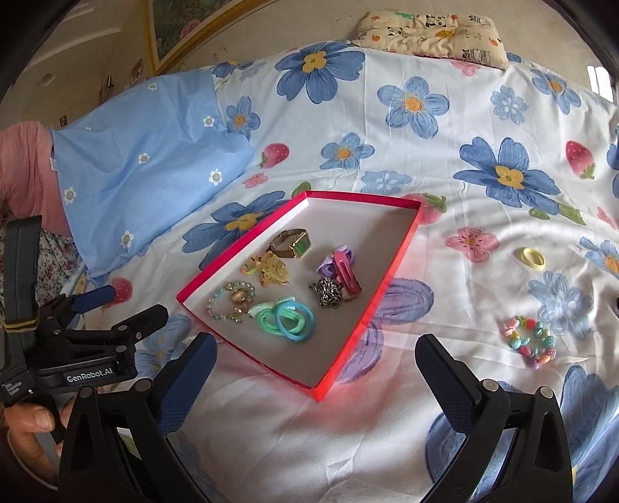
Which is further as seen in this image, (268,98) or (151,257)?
(268,98)

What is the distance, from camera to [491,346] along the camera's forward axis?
0.504 ft

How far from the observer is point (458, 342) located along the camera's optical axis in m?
0.168

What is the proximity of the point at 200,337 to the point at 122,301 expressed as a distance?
378 mm

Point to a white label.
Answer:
[90, 376]

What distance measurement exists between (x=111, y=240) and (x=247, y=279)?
19.01 inches

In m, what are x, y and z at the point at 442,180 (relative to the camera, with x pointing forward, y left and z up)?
(0.438, -0.277, 0.183)

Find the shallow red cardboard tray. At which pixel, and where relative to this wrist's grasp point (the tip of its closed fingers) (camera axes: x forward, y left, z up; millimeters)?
(368, 310), offset (64, -44, -1)

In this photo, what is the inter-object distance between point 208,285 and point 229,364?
0.134 metres

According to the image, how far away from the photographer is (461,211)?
0.343 meters

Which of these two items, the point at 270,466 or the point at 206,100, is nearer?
the point at 270,466

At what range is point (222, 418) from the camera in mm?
153

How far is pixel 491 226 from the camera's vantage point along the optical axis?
292 mm

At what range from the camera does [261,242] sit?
35.9cm

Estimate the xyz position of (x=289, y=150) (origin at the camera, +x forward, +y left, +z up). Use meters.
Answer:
(0.669, 0.075, 0.351)

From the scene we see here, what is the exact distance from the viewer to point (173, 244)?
0.459 metres

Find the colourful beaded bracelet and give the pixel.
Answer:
(530,343)

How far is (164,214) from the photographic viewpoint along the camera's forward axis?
21.10 inches

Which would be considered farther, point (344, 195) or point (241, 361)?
point (344, 195)

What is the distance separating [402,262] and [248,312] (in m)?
0.181
